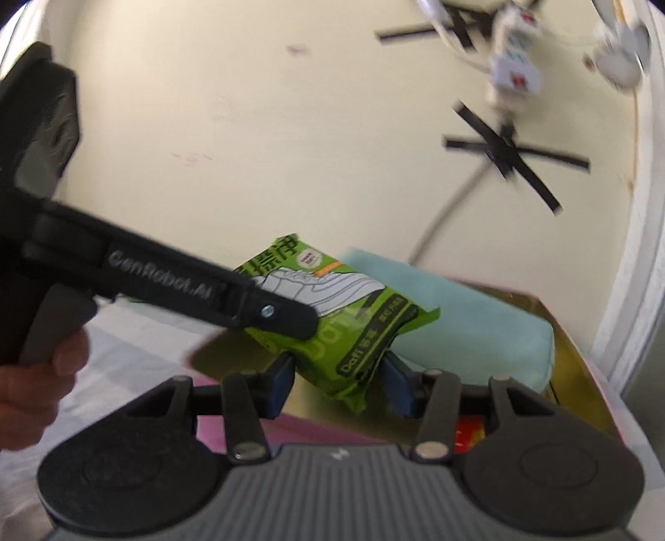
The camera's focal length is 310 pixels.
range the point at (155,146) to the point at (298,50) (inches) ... 12.4
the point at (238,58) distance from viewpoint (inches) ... 14.9
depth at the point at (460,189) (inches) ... 15.3
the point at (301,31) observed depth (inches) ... 13.6
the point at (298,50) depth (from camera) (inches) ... 14.2
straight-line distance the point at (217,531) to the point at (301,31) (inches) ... 20.8
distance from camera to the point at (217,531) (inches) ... 1.3
